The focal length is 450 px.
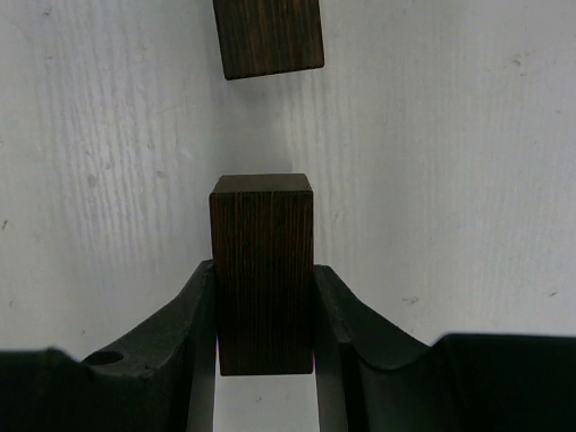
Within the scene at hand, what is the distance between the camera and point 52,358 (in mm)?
39

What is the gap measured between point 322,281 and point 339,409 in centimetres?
4.1

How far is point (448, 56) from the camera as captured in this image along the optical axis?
16.1 cm

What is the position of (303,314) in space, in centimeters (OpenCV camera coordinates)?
(0.5, 3.0, 13.6)

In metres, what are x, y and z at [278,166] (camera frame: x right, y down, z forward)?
(-0.004, -0.018, 0.163)

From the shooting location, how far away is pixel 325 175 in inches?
6.62

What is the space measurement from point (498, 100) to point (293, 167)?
82mm

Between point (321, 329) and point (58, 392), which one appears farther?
point (321, 329)

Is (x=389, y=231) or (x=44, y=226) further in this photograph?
(x=389, y=231)

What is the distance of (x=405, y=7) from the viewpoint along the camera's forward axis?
153mm

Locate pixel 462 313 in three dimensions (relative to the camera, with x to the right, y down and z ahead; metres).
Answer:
(0.075, 0.042, 0.194)

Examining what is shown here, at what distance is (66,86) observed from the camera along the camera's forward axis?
0.469ft

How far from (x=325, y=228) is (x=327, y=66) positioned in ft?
0.198

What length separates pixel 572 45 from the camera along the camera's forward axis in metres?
0.166

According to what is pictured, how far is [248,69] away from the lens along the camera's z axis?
12.9 centimetres

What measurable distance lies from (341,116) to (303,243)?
56mm

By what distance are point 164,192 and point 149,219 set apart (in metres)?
0.012

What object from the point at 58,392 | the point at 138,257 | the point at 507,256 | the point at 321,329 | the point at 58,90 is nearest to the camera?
the point at 58,392

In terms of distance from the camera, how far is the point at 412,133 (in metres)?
0.168

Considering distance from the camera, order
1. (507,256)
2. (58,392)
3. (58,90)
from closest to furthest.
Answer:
(58,392)
(58,90)
(507,256)

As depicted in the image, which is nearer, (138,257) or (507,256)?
(138,257)

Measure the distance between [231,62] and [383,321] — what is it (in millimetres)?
83

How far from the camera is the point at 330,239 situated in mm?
176
